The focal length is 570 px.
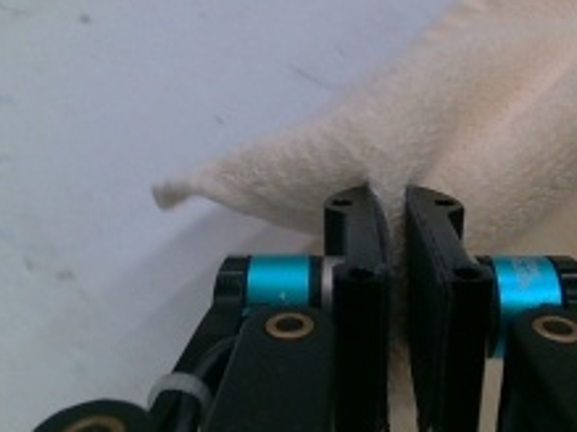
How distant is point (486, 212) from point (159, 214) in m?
0.12

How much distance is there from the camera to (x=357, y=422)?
0.08 m

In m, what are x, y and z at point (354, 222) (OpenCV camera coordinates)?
(0.011, 0.001, 0.096)

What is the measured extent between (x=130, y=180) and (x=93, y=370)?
0.07 meters

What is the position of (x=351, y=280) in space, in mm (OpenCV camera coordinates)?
(9, 9, 80)

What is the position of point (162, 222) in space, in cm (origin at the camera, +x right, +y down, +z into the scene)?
(-4.5, 0.2, 21.1)

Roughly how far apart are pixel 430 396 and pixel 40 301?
6.06 inches

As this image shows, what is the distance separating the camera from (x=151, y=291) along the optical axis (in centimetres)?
19.6

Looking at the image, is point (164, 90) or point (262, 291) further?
point (164, 90)

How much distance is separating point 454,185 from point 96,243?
134 mm

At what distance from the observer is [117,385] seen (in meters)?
0.18

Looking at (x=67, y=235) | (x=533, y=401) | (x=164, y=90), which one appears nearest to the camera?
(x=533, y=401)

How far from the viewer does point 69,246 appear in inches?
8.23

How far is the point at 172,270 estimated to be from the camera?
7.86 inches

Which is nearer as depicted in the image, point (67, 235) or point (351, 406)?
point (351, 406)

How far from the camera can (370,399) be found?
0.273 ft

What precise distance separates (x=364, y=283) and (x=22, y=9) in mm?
280

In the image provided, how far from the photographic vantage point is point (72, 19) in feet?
0.93

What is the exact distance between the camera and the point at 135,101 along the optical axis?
0.25m

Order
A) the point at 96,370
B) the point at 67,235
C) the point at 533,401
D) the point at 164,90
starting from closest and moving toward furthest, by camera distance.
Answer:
the point at 533,401, the point at 96,370, the point at 67,235, the point at 164,90

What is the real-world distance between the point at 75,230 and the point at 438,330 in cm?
16.5

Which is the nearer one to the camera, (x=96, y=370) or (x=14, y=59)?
(x=96, y=370)

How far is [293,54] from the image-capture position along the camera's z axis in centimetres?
25.8
